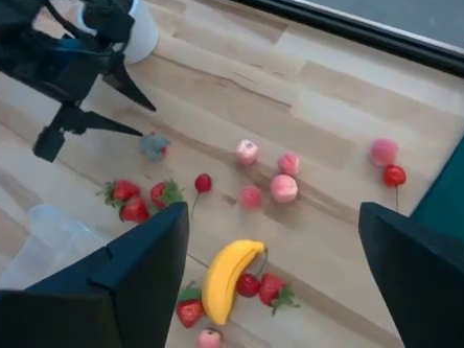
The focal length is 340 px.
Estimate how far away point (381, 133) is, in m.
0.422
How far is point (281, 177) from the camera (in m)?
0.400
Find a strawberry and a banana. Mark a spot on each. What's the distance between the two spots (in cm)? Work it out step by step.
Strawberry: pixel (277, 295), depth ≈ 35.2 cm
Banana: pixel (235, 257), depth ≈ 37.2 cm
Difference across the image ≈ 5.6 cm
Depth difference = 37.2 - 35.2 = 2.0 cm
Distance = sqrt(difference across the image^2 + depth difference^2) = sqrt(5.6^2 + 2.0^2) = 5.9 cm
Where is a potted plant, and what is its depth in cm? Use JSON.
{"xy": [144, 35], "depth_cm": 50.7}
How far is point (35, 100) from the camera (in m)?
0.544
